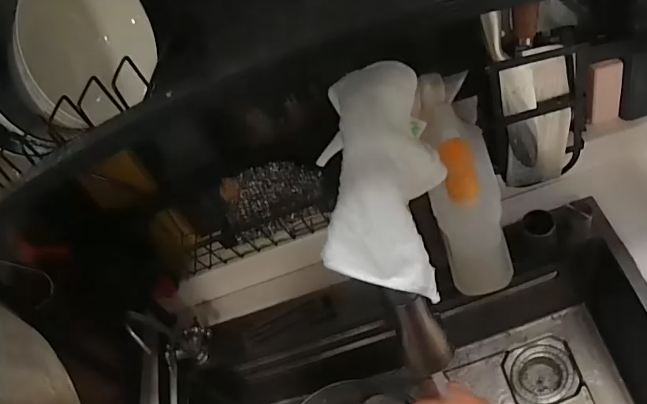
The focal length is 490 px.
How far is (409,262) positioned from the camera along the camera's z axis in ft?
1.095

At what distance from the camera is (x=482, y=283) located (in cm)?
60.0

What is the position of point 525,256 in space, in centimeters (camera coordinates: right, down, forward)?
(28.1, 7.6, 63.3)

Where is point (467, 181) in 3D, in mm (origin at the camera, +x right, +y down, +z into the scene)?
(150, -22, 489)

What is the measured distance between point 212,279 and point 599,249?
65.0 cm

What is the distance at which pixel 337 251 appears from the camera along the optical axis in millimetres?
346

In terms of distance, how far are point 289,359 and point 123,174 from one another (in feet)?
1.277

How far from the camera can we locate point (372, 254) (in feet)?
1.104

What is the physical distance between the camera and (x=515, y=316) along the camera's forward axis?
970mm

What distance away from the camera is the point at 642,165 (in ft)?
2.265

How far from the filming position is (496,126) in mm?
556

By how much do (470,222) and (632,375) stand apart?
0.409 m

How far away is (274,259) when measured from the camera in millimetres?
848

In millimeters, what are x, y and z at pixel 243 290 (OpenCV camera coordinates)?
(-144, 151, 838)

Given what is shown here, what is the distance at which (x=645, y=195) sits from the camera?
2.167 ft
